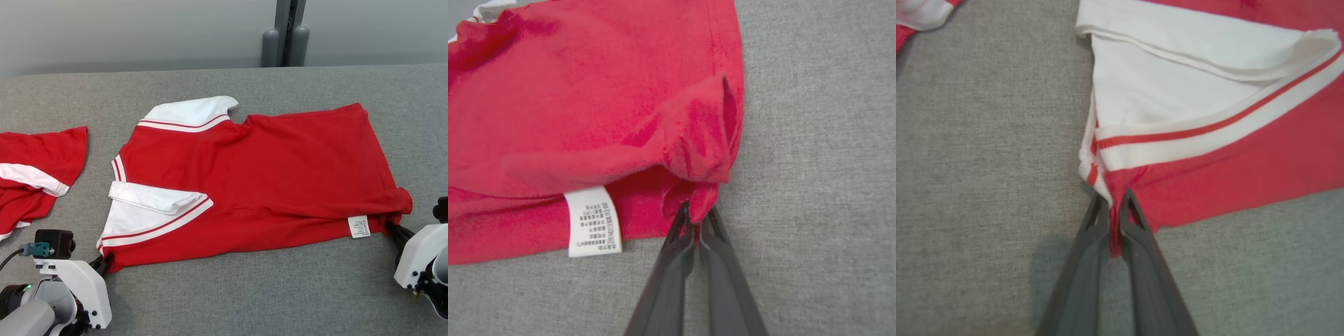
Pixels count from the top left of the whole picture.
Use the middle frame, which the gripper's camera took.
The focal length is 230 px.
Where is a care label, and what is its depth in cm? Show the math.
Pixel: (593, 221)
Edge pixels: (589, 189), (596, 254)
Apparent span = √((596 − 589)² + (254 − 189)²) = 65 px
Physical span ≈ 3.0 cm
Depth = focal length × physical span ÷ apparent span = 230 × 3.0 ÷ 65 = 10.6 cm
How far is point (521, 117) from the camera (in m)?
0.157
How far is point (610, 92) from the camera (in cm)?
14.4
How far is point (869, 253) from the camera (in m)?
0.080
